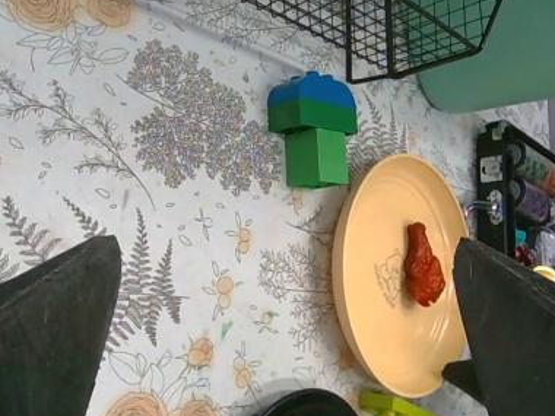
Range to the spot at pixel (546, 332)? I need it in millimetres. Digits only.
96
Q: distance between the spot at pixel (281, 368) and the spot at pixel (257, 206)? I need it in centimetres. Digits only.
11.1
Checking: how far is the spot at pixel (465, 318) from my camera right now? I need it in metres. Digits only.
0.142
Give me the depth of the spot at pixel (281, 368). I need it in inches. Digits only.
15.5
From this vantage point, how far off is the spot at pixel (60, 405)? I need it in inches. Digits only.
4.5
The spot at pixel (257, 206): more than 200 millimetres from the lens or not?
Yes
